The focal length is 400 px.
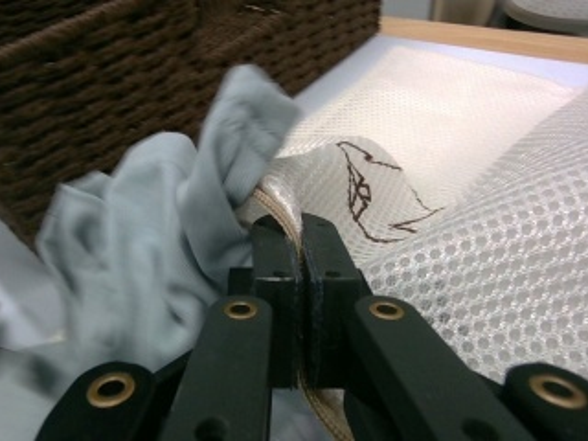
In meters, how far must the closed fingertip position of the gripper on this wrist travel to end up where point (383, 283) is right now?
0.033

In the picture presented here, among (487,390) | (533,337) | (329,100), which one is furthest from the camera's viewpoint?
(329,100)

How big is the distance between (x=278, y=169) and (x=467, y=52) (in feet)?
1.015

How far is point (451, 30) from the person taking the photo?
1.360 ft

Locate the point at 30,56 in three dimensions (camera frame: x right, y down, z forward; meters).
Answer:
(-0.122, -0.076, 0.173)

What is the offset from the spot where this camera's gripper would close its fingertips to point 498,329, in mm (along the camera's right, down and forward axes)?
(62, 26, 10)

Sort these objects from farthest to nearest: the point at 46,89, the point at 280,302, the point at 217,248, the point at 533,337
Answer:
the point at 46,89 → the point at 533,337 → the point at 217,248 → the point at 280,302

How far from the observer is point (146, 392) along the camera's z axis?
0.177ft

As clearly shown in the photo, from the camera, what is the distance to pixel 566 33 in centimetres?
146.6

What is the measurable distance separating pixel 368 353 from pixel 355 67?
34.0 centimetres

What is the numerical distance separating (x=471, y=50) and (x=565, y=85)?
0.287 feet

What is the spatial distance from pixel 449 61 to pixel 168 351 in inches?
13.54

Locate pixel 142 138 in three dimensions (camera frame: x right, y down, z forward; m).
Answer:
(-0.094, -0.050, 0.238)

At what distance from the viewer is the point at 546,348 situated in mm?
120

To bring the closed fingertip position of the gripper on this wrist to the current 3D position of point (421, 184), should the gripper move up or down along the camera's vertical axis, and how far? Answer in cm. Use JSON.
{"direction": "up", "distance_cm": 2.8}

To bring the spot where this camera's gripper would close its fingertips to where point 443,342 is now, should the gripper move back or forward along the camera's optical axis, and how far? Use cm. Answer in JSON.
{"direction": "back", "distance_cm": 4.8}

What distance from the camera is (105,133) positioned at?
0.219 meters

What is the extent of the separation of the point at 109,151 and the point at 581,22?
172.5 cm

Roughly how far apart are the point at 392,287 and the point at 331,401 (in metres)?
0.046

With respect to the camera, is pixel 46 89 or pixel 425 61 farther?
pixel 425 61

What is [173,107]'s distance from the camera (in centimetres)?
24.7

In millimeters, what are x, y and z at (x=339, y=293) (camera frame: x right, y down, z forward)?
(8, 14, 77)

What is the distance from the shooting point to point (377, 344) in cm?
6.2

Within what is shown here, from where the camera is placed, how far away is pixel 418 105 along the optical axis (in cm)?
30.2

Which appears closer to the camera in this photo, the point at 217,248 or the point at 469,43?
the point at 217,248

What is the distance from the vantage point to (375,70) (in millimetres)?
346

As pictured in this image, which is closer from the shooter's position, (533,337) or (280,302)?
(280,302)
